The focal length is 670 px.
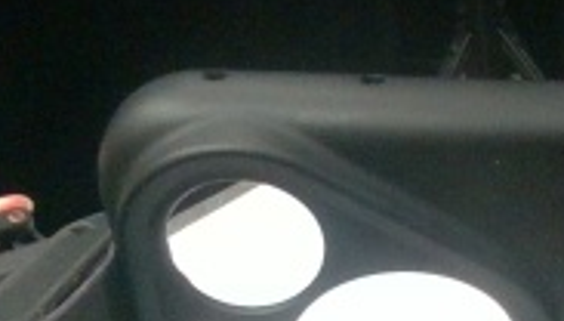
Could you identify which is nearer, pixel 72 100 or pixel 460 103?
pixel 460 103

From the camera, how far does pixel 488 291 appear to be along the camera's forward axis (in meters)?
0.07

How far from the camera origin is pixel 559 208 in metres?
0.07

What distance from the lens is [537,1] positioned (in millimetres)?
1474

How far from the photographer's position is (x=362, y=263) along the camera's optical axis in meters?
0.07

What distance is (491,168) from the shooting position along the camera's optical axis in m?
0.07

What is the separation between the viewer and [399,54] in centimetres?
156.2

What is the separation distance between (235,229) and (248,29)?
2.696ft

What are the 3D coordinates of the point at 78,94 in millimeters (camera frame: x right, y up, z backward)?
(-313, 102, -1094)

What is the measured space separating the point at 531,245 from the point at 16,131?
1062mm

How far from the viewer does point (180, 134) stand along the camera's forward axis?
73mm

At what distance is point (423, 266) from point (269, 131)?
0.075 feet

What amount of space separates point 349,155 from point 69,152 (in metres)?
1.09

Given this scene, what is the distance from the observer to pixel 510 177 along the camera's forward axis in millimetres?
70

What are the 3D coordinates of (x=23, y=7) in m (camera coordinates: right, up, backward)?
(-0.362, 0.215, -1.009)

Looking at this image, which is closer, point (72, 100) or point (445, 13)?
point (72, 100)

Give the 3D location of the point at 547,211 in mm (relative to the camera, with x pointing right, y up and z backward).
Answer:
(29, -6, -71)

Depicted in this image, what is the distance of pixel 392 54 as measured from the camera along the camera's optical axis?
1552mm

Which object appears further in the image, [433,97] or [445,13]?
[445,13]

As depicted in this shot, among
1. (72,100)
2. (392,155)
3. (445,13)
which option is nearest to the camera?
(392,155)

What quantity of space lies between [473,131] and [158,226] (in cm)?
3.6

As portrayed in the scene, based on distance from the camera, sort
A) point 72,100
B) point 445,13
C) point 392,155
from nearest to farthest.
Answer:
point 392,155 < point 72,100 < point 445,13

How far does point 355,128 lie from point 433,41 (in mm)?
1574
